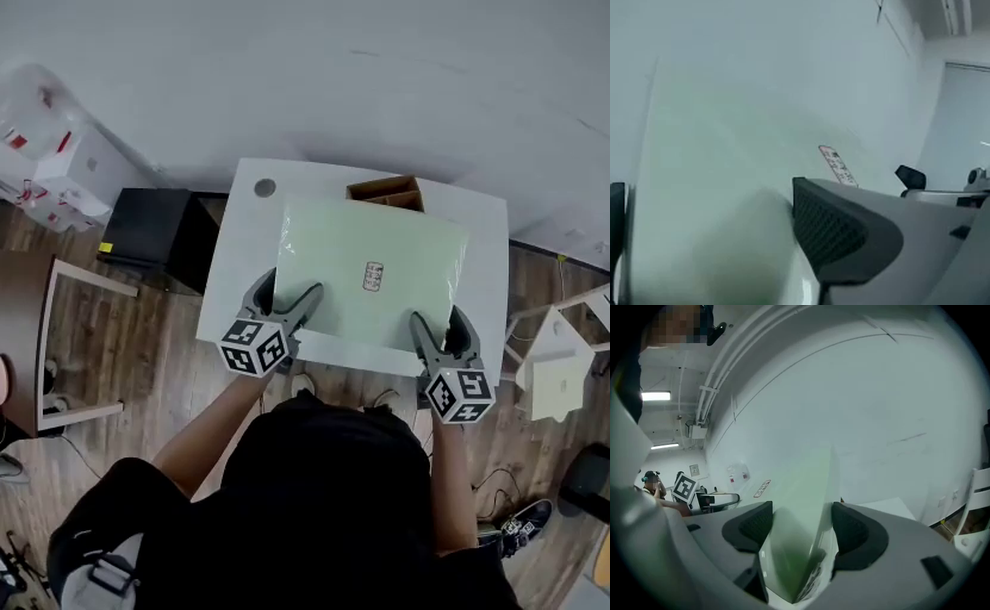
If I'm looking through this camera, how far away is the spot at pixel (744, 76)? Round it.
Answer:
0.8 metres
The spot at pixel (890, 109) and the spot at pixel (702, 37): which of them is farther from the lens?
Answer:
the spot at pixel (890, 109)
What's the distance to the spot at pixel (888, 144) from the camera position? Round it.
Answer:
2.3 metres
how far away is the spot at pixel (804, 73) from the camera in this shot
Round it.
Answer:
1.0 metres
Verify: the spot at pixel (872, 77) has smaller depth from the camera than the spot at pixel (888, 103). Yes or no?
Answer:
yes
